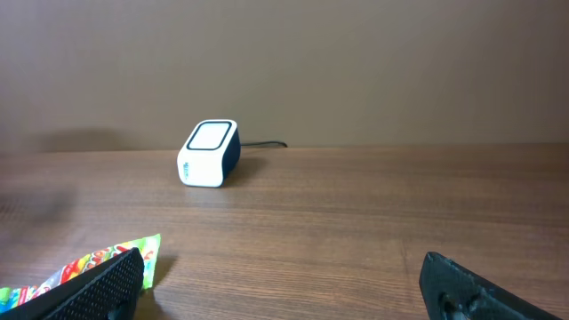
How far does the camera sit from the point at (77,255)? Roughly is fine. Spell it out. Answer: Thirty-nine centimetres
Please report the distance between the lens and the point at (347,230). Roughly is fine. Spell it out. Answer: Thirty-eight centimetres
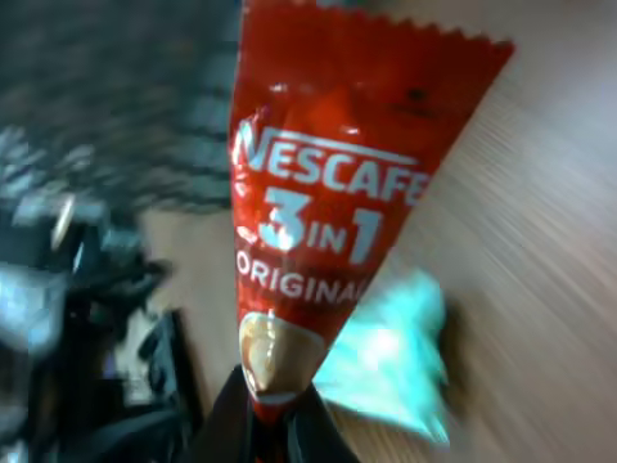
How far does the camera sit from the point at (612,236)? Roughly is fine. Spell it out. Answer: Twenty-one centimetres
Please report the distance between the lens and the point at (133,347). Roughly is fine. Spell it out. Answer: Fifty-seven centimetres
